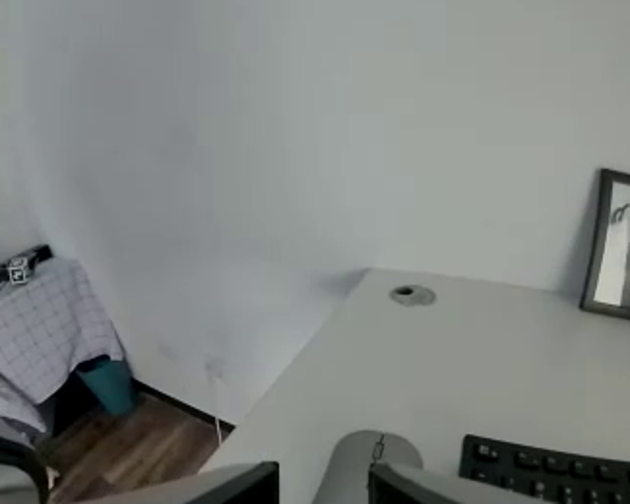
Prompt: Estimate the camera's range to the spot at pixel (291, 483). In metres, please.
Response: Close to 0.152 m.

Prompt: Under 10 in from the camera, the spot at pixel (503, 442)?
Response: yes

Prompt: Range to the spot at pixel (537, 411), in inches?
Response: I'd say 7.2 in.

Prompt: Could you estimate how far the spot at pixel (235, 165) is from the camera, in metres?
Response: That's 0.582 m.

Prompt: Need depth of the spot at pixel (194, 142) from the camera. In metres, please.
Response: 0.608 m, roughly.

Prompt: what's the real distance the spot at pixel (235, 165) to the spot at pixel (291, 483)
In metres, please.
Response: approx 0.556 m

